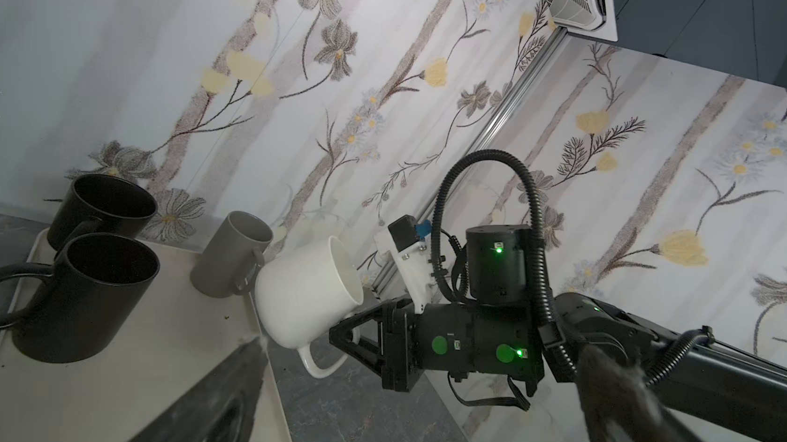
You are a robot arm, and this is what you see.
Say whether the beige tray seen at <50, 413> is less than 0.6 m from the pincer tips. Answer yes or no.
Yes.

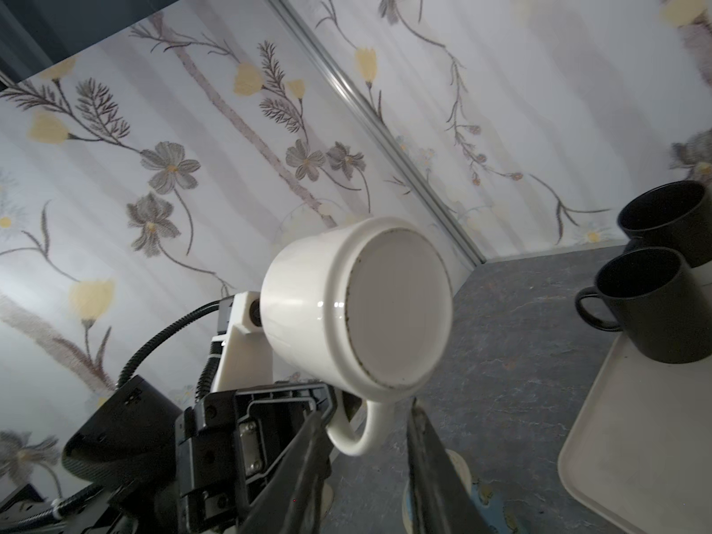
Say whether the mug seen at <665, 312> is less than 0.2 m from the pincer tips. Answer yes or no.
No.

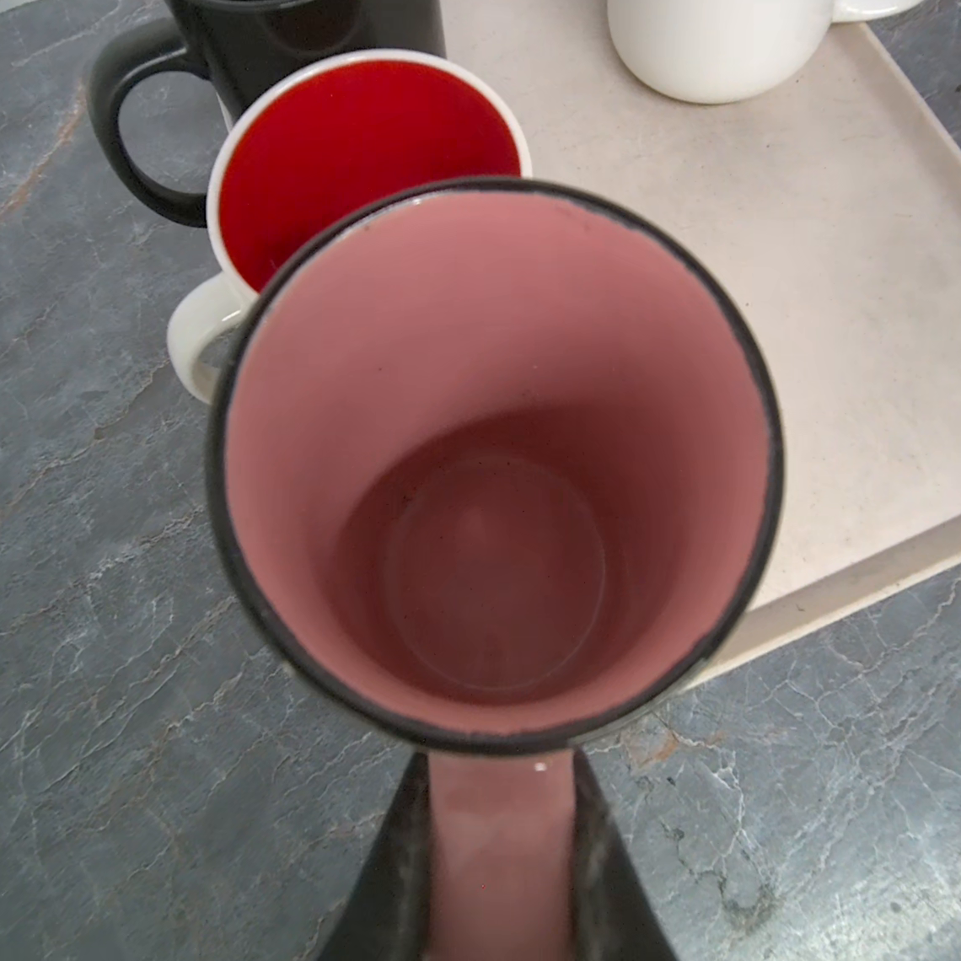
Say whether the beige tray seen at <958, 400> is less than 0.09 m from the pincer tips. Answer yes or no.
No.

